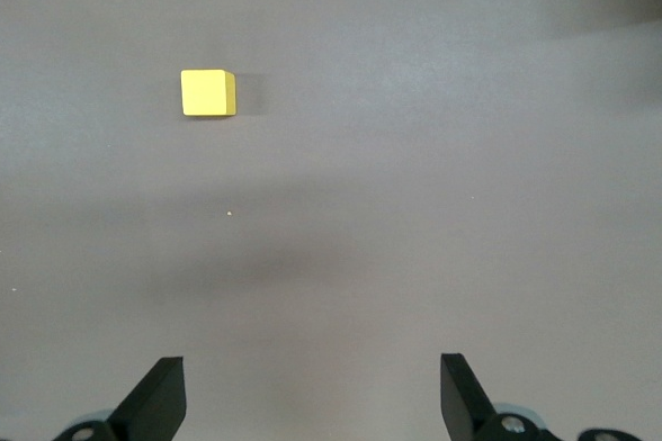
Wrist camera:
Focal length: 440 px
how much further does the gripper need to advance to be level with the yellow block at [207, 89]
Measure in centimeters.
34.1
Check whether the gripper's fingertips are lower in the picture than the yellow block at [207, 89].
yes
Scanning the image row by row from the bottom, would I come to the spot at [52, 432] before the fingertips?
yes
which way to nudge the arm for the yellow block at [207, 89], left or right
left
